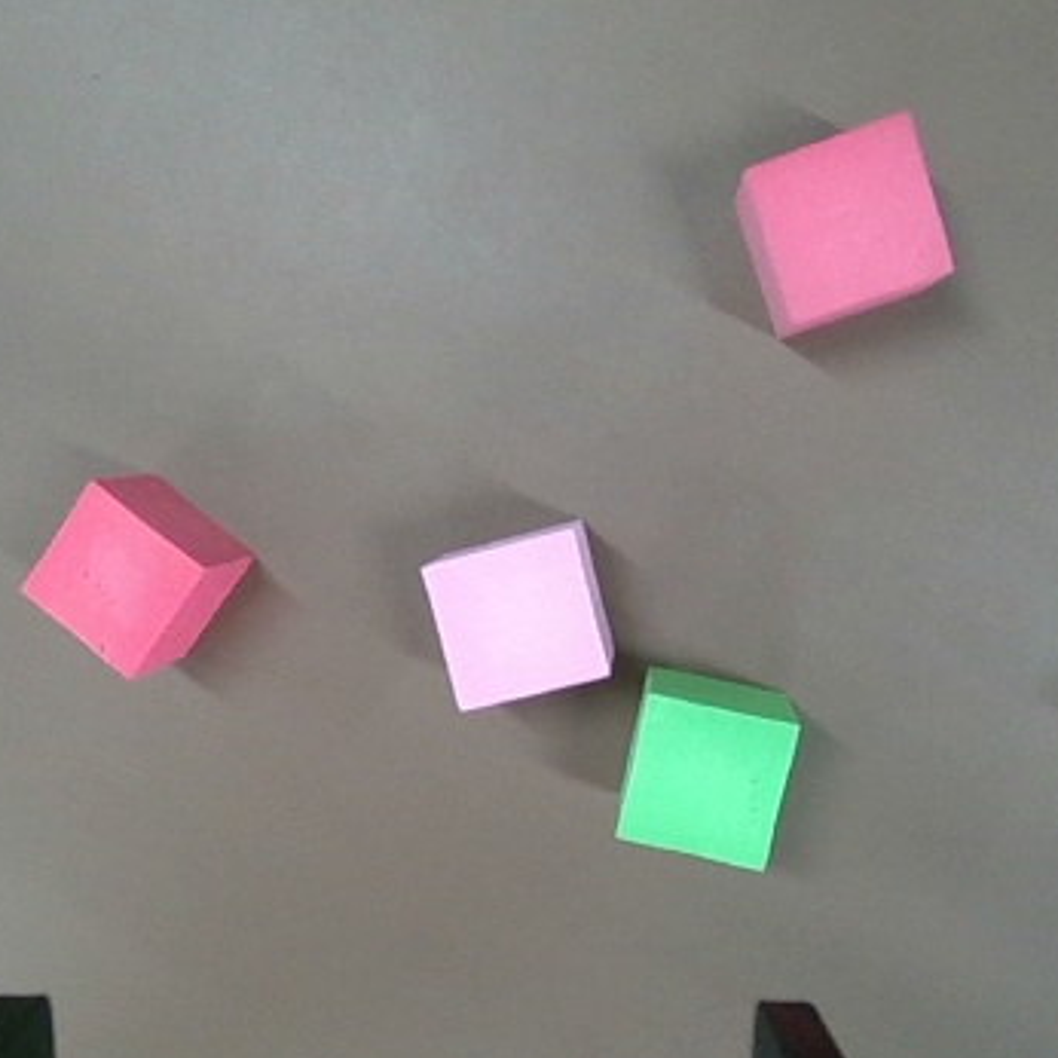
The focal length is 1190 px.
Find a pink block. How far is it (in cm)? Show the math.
Pixel: (839, 218)
Edges: (816, 143), (870, 306)
Size in pixels = √((870 − 816)² + (306 − 143)²) = 172 px
True size ≈ 6.1 cm
Depth = focal length × true size ÷ size in pixels = 1190 × 6.1 ÷ 172 = 42.2 cm
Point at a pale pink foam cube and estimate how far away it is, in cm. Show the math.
Pixel: (518, 606)
Edges: (441, 636), (601, 596)
Size in pixels = √((601 − 441)² + (636 − 596)²) = 165 px
True size ≈ 6.5 cm
Depth = focal length × true size ÷ size in pixels = 1190 × 6.5 ÷ 165 = 46.9 cm
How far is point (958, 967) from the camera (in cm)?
52.1
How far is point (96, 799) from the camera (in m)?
0.577
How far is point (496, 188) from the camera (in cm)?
50.1
